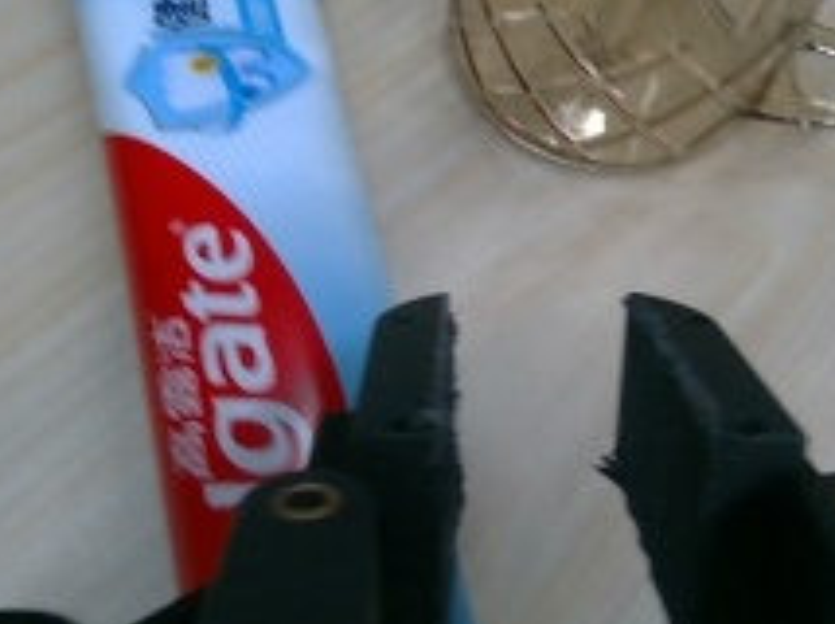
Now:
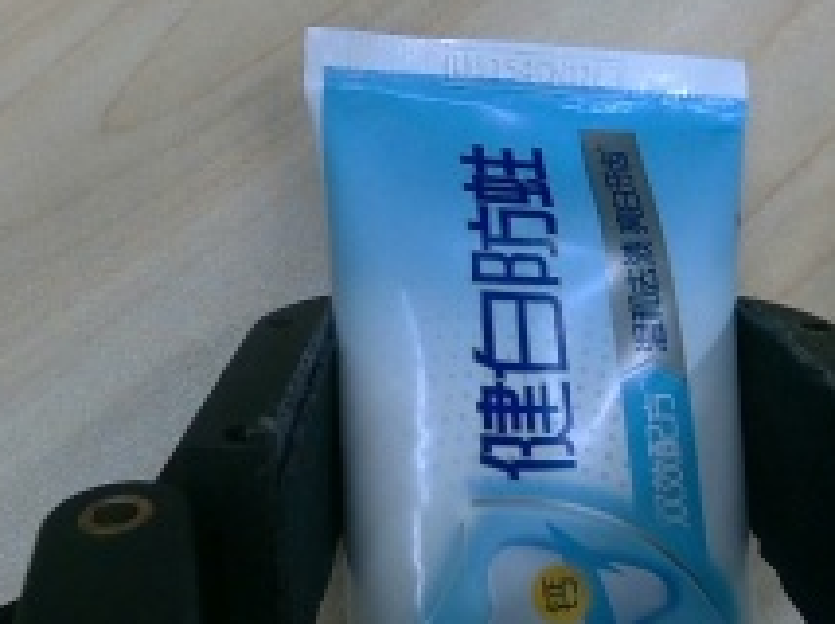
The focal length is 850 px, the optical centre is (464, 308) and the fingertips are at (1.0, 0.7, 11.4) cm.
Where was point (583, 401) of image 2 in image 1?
[214, 1]
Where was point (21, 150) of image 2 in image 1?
out of view
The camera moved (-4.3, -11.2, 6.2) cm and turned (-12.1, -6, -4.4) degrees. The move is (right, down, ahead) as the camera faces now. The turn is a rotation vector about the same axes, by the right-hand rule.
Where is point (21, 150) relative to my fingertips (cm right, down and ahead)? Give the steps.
Same point in image 1: out of view, so can't triangulate
Depth ≈ 12.0 cm
Right of the camera = (x - centre x) * depth / focal length = (21 - 464) * 12.0 / 850 = -6.3 cm
Down from the camera = (y - centre y) * depth / focal length = (150 - 308) * 12.0 / 850 = -2.2 cm
From the fingertips = (right, down, depth) - fingertips = (-6.3, -2.2, 12.0) - (1.0, 0.7, 11.4) = (-7.3, -2.9, 0.6) cm
If I closed now, would that point be between the fingertips? no
